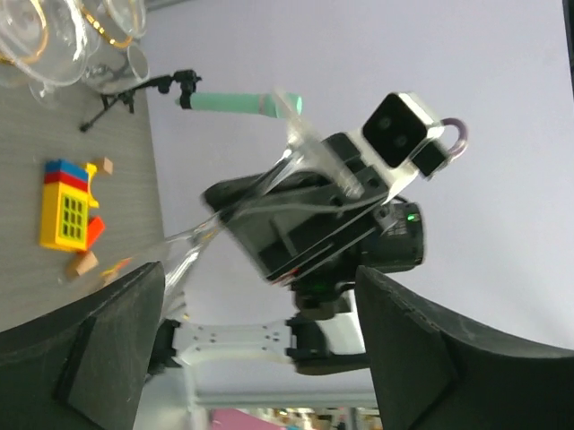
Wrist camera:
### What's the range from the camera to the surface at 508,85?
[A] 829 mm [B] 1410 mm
[A] 829 mm

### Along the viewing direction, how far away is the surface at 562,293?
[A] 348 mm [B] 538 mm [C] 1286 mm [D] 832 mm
[D] 832 mm

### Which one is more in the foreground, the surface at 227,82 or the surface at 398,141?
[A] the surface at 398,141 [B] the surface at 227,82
[A] the surface at 398,141

